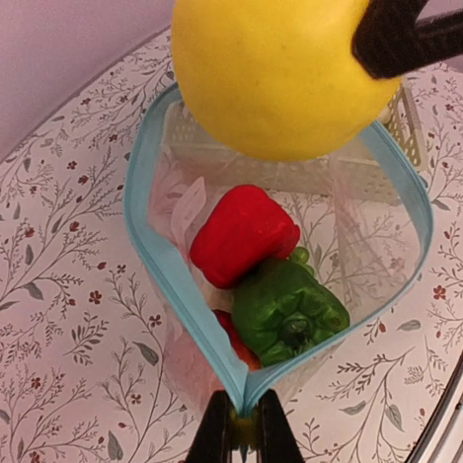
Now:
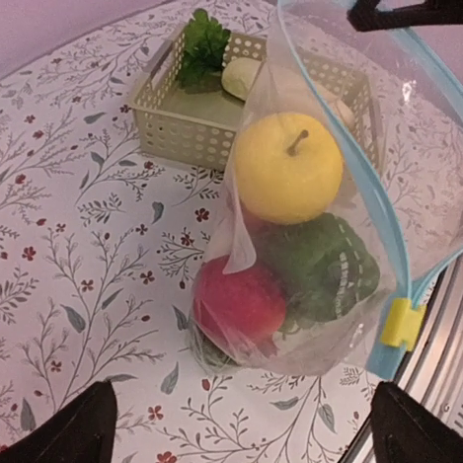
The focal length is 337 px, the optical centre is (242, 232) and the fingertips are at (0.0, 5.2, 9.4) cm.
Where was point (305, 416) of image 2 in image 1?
[373, 418]
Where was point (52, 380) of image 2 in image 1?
[134, 412]
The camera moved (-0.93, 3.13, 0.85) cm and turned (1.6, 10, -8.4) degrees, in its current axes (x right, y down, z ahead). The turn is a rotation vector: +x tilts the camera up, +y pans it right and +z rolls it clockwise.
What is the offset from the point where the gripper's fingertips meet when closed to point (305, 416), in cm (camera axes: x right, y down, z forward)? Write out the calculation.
Match in image 1: (373, 418)
Lens distortion: too large to triangulate
Depth ≈ 28.8 cm
Right of the camera ≈ 6.0 cm
Down from the camera ≈ 17.7 cm
From the fingertips = (right, down, depth) - fingertips = (6.0, 17.7, 28.8) - (0.0, 5.2, 9.4) = (6.0, 12.5, 19.4) cm
If I closed now, would that point be between the fingertips? no
